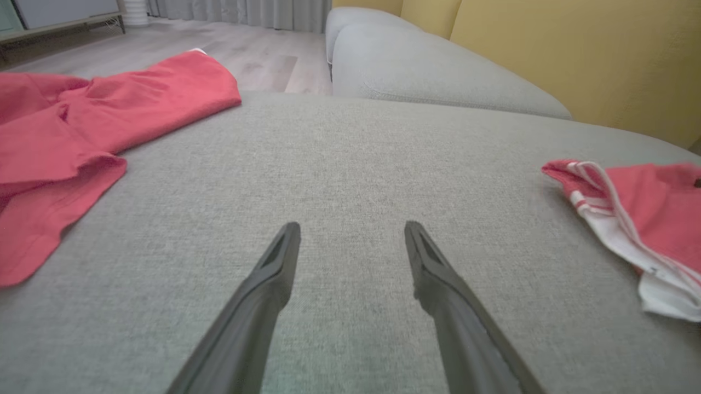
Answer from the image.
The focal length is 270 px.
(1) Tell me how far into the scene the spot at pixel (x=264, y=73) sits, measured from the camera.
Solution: I'd say 168 cm.
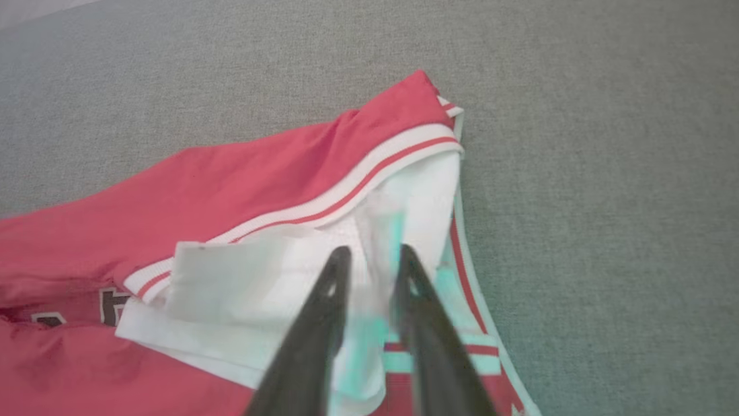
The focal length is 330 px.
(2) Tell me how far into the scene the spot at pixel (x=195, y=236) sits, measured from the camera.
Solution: I'd say 15 cm.
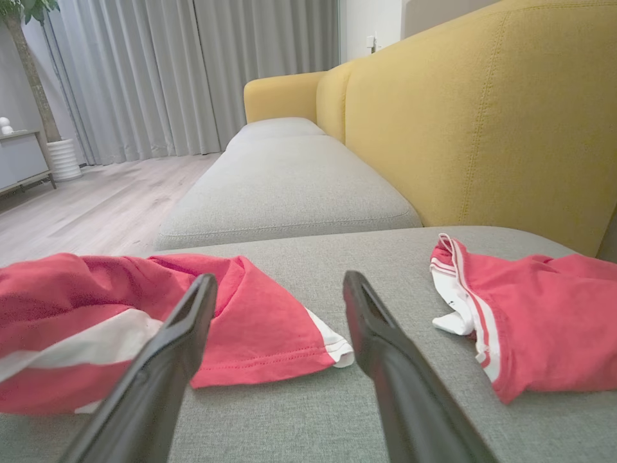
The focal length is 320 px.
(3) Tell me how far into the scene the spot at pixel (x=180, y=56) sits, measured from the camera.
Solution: I'd say 328 cm.
